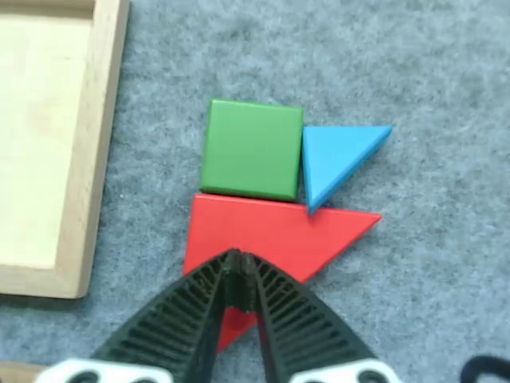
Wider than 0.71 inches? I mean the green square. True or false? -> True
